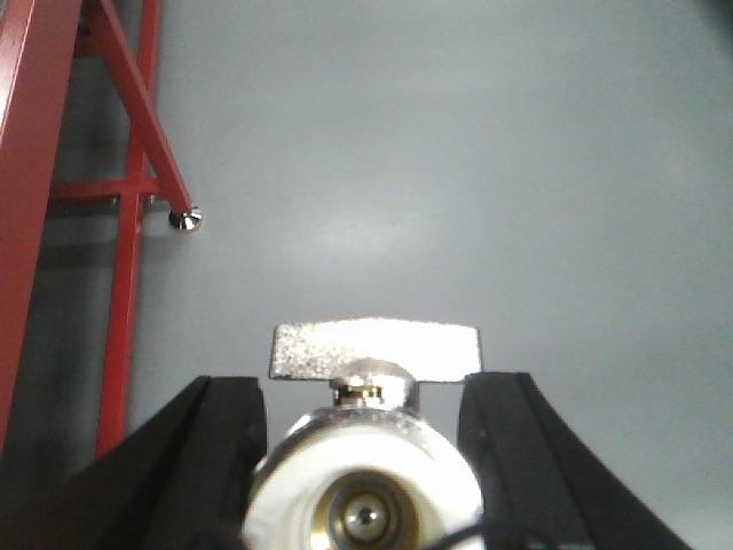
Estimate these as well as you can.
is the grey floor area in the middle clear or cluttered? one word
clear
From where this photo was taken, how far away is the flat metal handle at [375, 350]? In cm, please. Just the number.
21
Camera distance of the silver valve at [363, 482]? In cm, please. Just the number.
11
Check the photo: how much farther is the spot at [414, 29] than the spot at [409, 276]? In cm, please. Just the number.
38
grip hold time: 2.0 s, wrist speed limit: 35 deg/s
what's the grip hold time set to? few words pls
2.0 s
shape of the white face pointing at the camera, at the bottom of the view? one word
round
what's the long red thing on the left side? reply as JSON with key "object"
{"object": "metal frame"}
